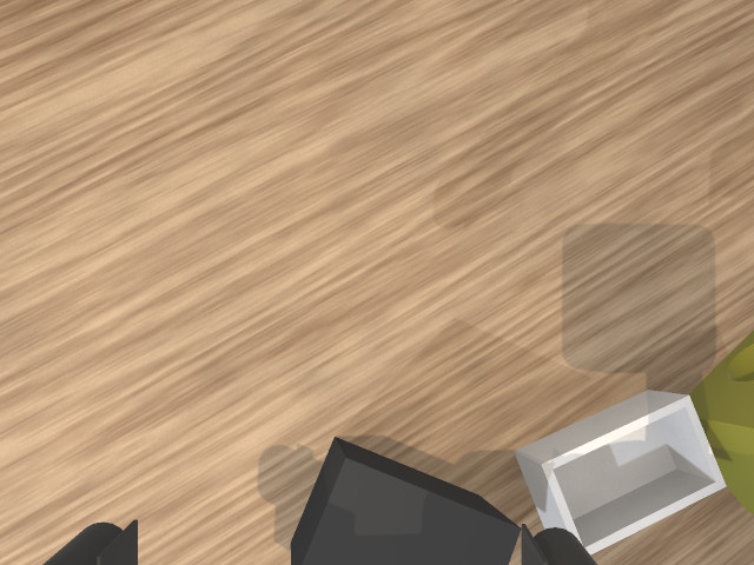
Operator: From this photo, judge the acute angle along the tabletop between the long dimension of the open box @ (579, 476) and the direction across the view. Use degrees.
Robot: 22 degrees
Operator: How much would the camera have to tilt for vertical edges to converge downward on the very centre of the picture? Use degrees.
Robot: 10 degrees
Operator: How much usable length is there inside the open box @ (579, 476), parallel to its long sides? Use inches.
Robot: 2.4 inches
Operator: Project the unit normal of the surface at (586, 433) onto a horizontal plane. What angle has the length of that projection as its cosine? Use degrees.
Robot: 0 degrees
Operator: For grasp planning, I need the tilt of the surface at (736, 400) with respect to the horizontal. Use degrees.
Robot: 90 degrees
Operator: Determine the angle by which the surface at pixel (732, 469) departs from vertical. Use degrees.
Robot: 0 degrees
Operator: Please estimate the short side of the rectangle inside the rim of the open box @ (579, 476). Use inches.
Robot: 1.2 inches
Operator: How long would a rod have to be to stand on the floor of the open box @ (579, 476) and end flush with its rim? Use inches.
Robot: 1.0 inches
